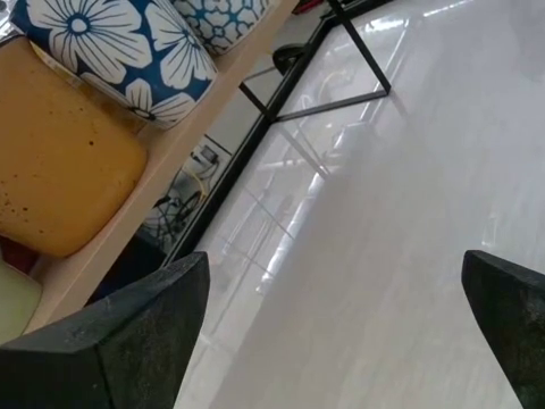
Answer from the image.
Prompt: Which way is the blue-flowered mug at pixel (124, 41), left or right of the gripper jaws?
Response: left

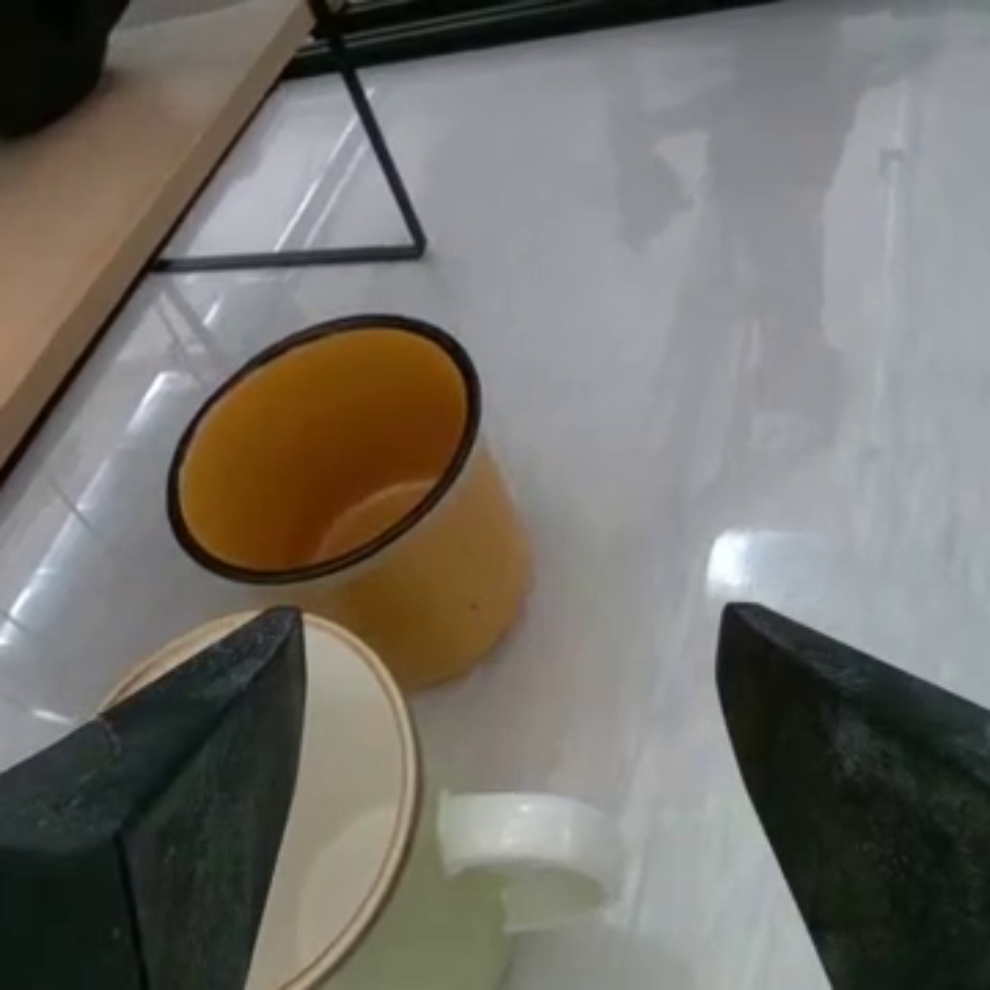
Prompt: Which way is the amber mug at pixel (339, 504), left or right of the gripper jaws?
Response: left

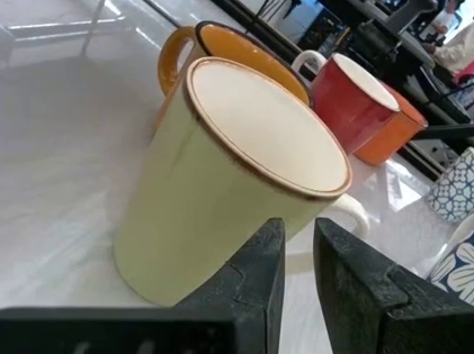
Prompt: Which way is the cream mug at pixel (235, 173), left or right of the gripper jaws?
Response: left

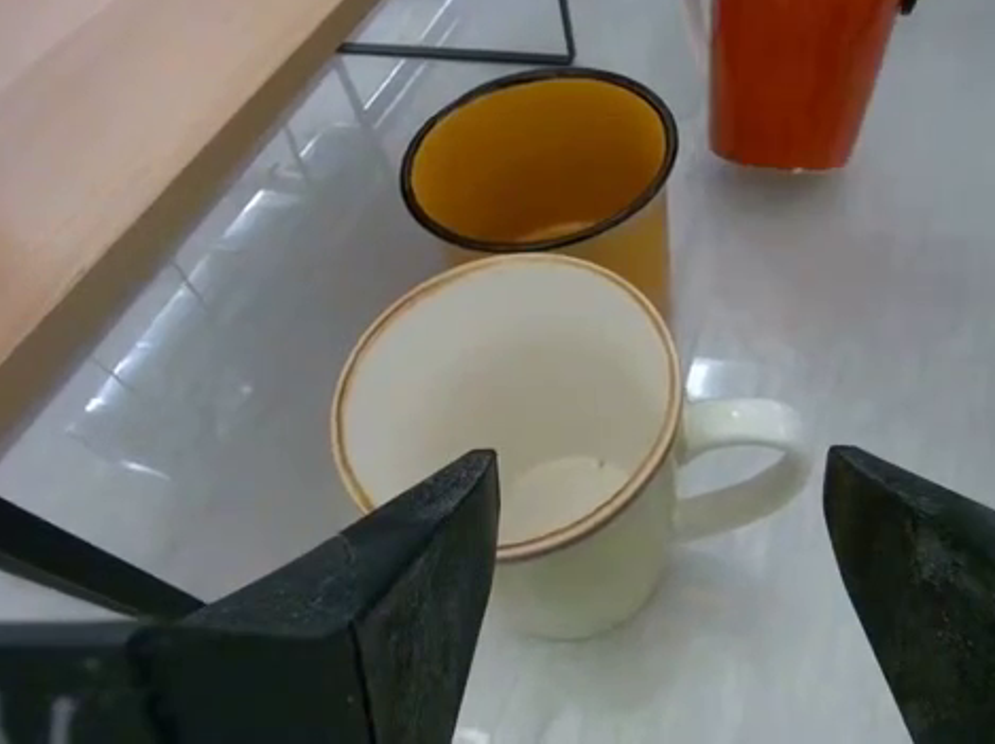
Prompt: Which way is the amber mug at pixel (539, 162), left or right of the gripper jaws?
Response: left

